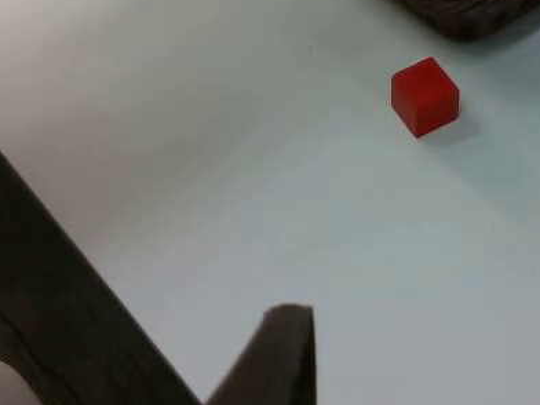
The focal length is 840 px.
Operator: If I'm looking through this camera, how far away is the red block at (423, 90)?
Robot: 47.2 cm.
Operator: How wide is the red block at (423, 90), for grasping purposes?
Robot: 3.7 cm.
